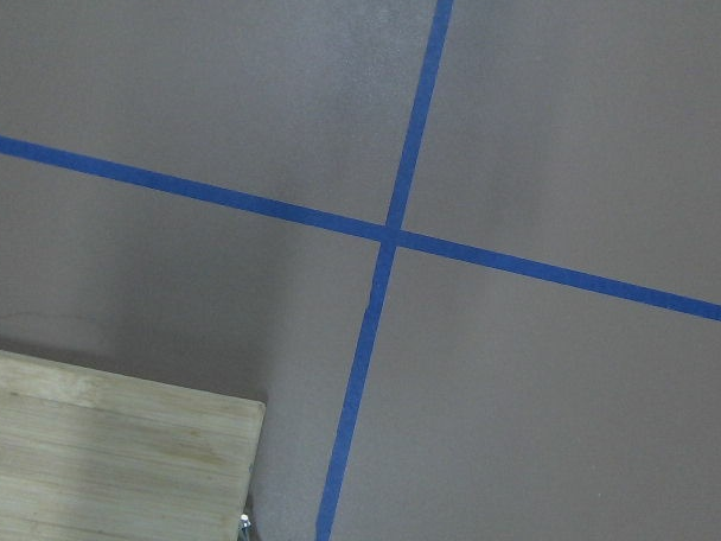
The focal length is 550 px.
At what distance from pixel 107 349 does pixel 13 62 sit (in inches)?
7.08

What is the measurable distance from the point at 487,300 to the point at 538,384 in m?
0.062

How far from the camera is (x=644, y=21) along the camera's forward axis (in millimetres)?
352

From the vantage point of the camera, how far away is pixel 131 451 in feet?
1.007

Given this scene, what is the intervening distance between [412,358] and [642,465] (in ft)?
0.538

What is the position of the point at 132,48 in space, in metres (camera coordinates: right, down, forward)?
(-0.137, -0.134, 0.330)

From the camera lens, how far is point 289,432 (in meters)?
0.333

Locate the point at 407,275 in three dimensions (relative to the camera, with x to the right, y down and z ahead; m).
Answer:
(0.029, 0.003, 0.339)

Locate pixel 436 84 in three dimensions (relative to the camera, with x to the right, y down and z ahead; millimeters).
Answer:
(48, -116, 342)

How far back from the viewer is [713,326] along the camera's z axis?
352mm

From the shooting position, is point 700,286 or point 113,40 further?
point 700,286

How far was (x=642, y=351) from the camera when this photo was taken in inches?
13.73

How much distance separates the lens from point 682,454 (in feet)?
1.147

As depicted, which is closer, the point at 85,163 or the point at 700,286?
the point at 85,163

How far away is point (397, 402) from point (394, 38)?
22.6cm

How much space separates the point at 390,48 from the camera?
341 mm

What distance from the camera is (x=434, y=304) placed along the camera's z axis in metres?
0.340

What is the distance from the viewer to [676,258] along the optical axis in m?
0.351

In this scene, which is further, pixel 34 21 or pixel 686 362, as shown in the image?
pixel 686 362

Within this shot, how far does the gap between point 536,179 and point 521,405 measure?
0.142m

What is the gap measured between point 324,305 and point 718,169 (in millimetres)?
269
